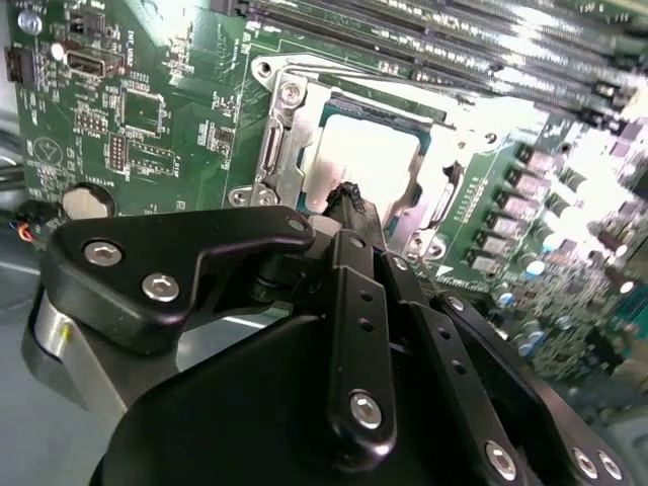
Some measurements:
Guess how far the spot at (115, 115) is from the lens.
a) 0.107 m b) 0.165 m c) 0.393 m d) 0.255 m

b

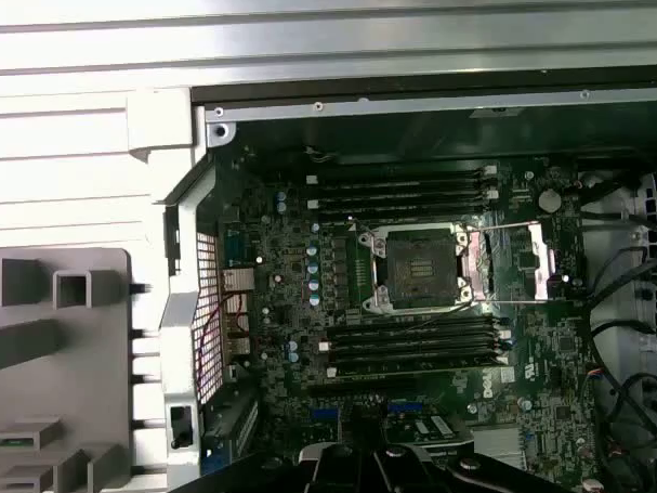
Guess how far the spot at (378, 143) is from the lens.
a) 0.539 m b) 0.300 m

b

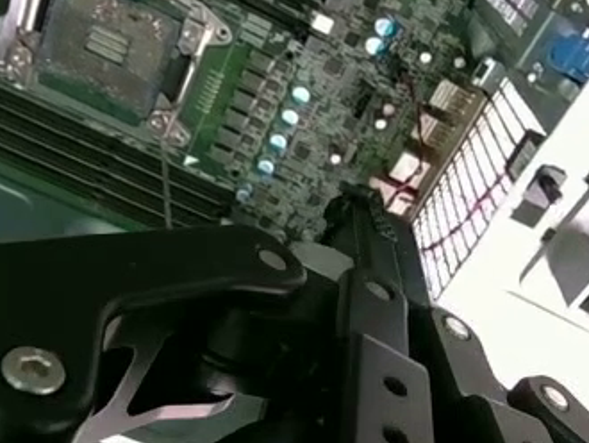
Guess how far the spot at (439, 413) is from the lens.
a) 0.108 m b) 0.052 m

a

